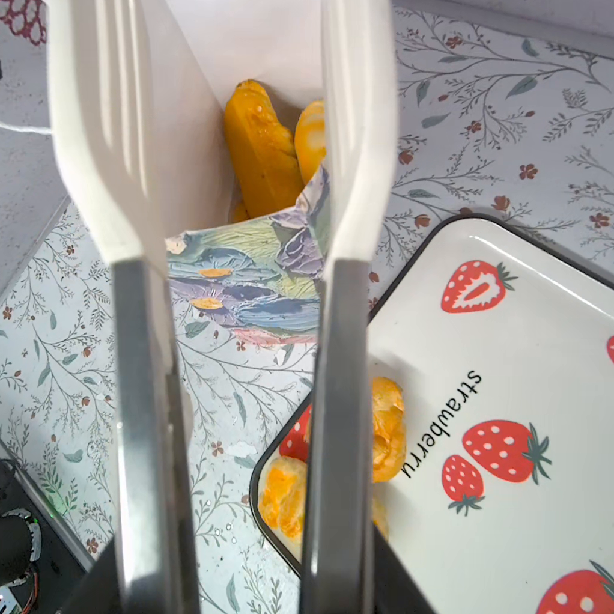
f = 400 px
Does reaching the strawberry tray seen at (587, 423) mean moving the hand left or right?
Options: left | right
right
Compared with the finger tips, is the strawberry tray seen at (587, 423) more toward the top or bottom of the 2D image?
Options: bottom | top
top
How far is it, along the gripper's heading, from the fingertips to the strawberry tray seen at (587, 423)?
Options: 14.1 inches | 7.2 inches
7.2 inches
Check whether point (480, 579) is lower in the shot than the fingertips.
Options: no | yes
yes
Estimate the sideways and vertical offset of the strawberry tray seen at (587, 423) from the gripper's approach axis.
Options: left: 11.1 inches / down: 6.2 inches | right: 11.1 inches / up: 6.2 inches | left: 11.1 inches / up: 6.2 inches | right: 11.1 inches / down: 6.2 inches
right: 11.1 inches / down: 6.2 inches
